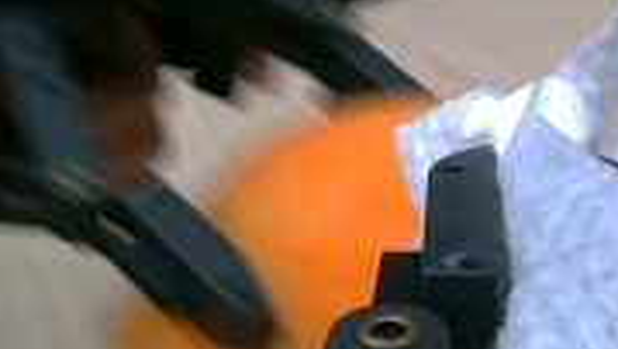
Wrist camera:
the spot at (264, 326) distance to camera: 12.6 cm
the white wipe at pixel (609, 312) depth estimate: 6.5 cm
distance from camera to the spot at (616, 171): 8.1 cm
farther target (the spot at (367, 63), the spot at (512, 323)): the spot at (367, 63)
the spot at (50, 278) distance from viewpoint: 36.7 cm
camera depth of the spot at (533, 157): 8.6 cm
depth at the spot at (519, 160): 8.7 cm
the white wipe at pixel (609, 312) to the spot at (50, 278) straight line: 33.5 cm
